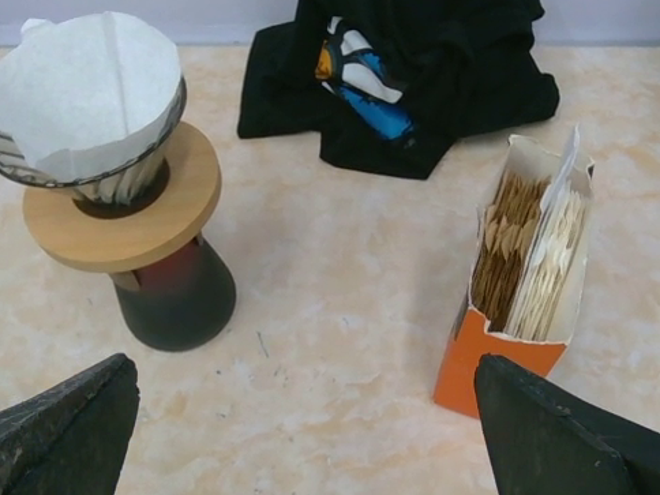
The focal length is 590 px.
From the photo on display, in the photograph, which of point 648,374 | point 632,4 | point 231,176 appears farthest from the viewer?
point 632,4

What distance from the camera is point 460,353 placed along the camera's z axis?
1.113 ft

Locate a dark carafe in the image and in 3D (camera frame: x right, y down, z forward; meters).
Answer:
(176, 300), at (-0.108, 0.038, 0.412)

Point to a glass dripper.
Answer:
(87,177)

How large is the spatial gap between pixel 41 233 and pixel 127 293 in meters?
0.084

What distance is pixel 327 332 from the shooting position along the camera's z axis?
0.451 metres

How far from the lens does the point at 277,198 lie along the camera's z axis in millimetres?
536

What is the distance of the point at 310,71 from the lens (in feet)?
1.883

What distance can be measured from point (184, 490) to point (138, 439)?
0.052 m

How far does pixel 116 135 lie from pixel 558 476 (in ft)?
1.068

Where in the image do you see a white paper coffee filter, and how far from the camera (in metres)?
(81, 82), 0.339 metres

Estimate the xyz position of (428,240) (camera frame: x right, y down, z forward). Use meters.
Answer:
(0.083, -0.005, 0.497)

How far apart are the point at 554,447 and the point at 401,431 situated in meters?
0.315

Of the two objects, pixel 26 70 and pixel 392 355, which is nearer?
pixel 26 70

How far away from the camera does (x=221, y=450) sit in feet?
1.315

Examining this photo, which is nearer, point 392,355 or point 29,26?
point 29,26

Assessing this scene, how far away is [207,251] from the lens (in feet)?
1.421

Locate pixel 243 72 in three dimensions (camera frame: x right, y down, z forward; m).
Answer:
(-0.094, -0.188, 0.649)

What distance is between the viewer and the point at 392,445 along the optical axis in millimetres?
396

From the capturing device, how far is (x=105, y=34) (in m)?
0.334
